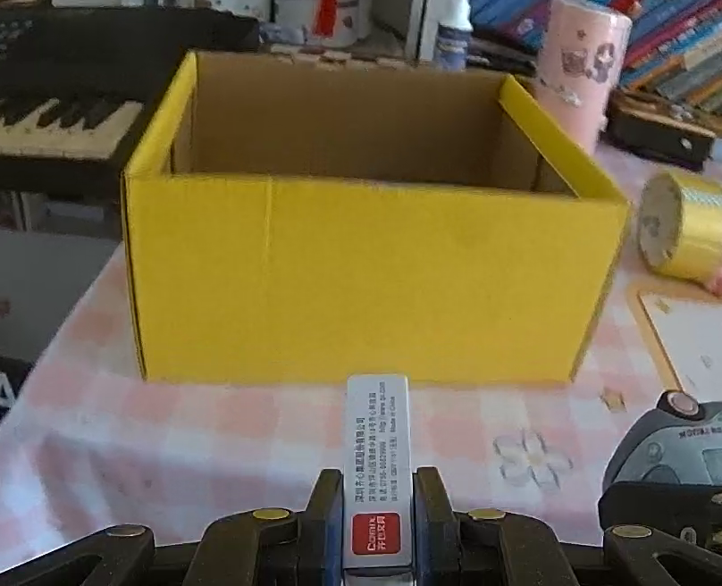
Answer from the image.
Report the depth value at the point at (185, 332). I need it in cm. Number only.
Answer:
31.6
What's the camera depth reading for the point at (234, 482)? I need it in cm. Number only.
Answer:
29.9
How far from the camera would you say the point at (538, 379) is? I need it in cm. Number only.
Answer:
36.1
